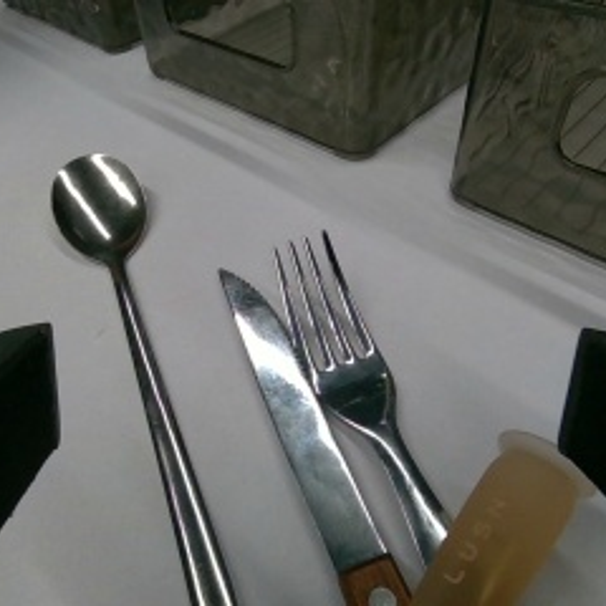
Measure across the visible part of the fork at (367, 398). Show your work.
Physical size ≈ 1.8 cm
Edges: (335, 413), (392, 387)
Size in pixels = √((392 - 335)² + (413 - 387)²) = 63 px
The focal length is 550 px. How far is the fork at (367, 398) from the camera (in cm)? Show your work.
Depth = focal length × physical size / size in pixels = 550 × 1.8 / 63 = 15.7 cm
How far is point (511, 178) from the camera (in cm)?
18.9
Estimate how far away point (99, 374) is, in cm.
17.2
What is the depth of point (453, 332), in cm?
17.0
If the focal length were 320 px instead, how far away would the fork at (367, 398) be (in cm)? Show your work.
Depth = focal length × physical size / size in pixels = 320 × 1.8 / 63 = 9.1 cm
